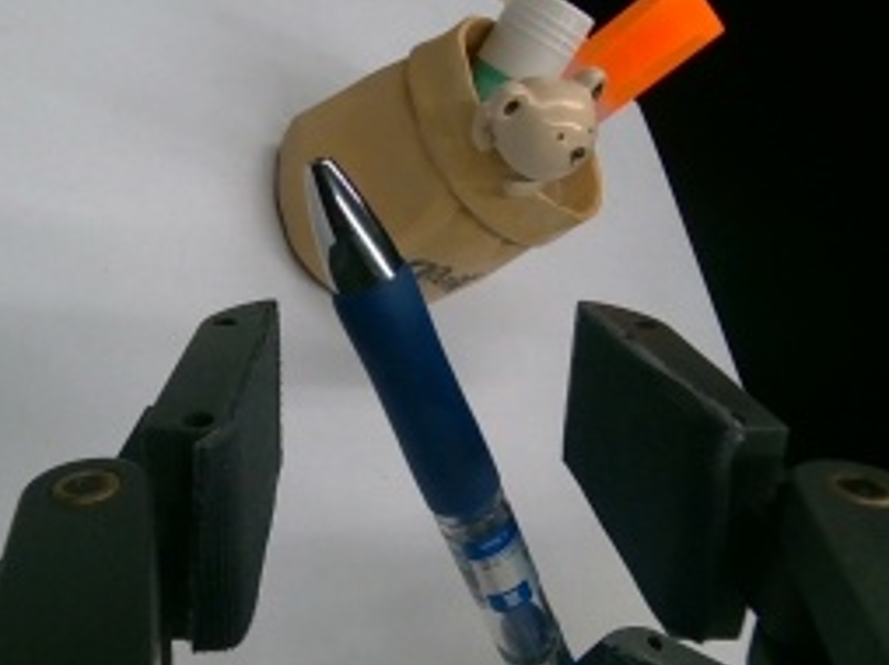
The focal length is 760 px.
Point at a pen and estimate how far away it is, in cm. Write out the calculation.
Pixel: (421, 393)
Edge pixels: (412, 464), (480, 435)
Apparent span = √((480 - 412)² + (464 - 435)²) = 74 px
Physical span ≈ 1.1 cm
Distance from the camera = focal length × physical span / apparent span = 760 × 1.1 / 74 = 11.3 cm
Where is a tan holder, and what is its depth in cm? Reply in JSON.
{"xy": [404, 148], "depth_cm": 22.0}
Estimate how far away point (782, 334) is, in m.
1.080
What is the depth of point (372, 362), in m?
0.110
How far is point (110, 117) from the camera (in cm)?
21.4
